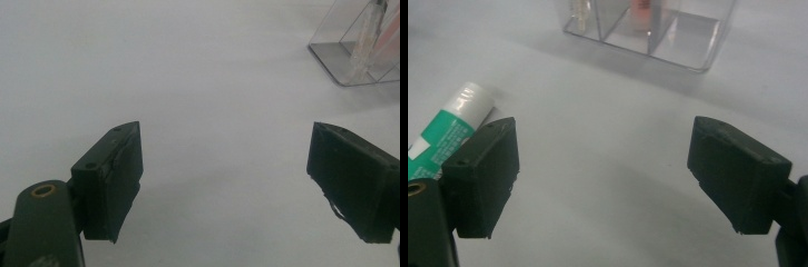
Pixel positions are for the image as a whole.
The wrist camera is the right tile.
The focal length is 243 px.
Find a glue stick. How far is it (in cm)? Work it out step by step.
Location: (435, 150)
Edge pixels: (414, 144), (439, 167)
Span in the image = sqrt((439 - 414)^2 + (167 - 144)^2) = 34 px
Actual span ≈ 2.0 cm
Distance from the camera = focal length * actual span / span in the image = 243 * 2.0 / 34 = 14.3 cm
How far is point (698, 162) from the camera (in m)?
0.092
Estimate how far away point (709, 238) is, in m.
0.118
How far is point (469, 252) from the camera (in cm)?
13.2
